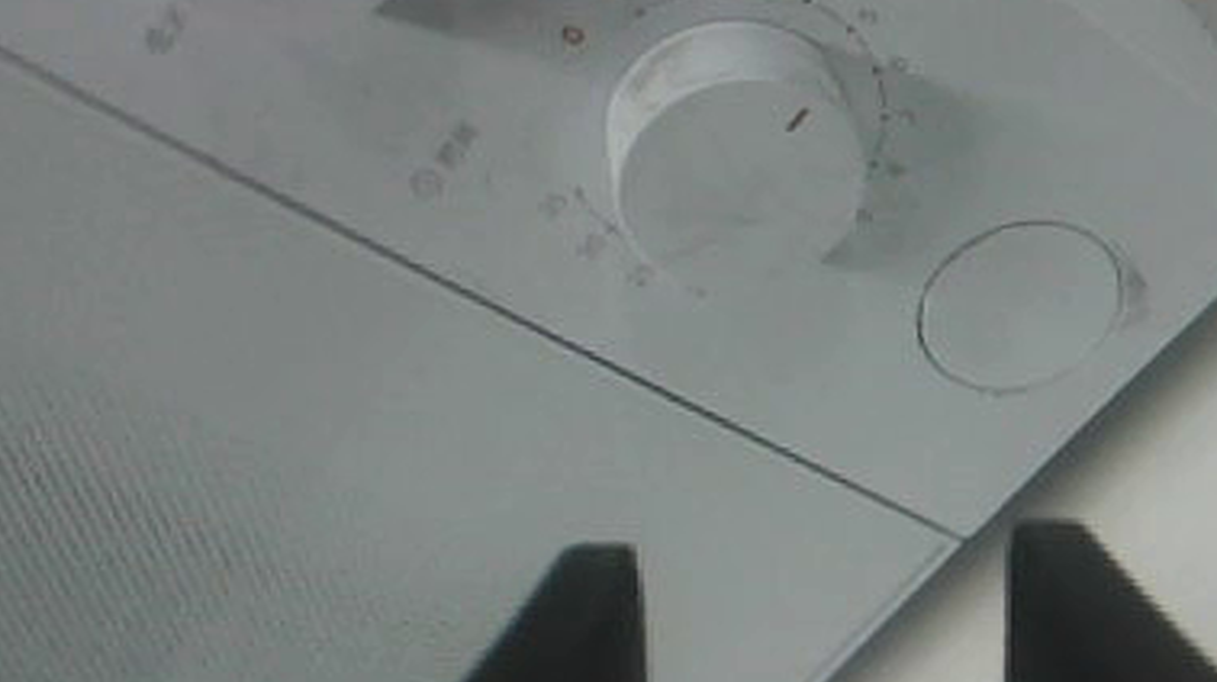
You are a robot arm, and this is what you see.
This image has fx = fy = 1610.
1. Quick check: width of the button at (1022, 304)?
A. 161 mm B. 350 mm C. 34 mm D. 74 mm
C. 34 mm
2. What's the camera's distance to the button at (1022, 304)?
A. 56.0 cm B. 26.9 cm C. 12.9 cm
B. 26.9 cm
